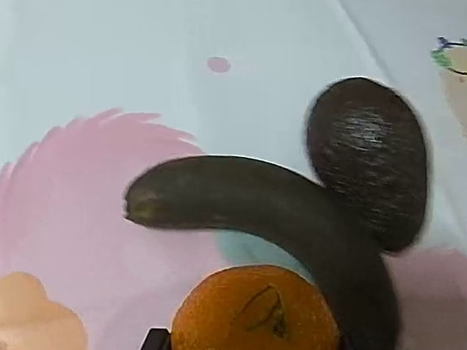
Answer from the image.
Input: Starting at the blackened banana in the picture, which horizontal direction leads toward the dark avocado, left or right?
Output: right
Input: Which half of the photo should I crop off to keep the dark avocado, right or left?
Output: left
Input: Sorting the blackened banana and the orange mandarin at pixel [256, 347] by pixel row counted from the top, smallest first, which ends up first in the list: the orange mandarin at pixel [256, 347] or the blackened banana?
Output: the blackened banana
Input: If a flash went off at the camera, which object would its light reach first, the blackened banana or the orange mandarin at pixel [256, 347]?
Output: the orange mandarin
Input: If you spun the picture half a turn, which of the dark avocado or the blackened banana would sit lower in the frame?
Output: the dark avocado
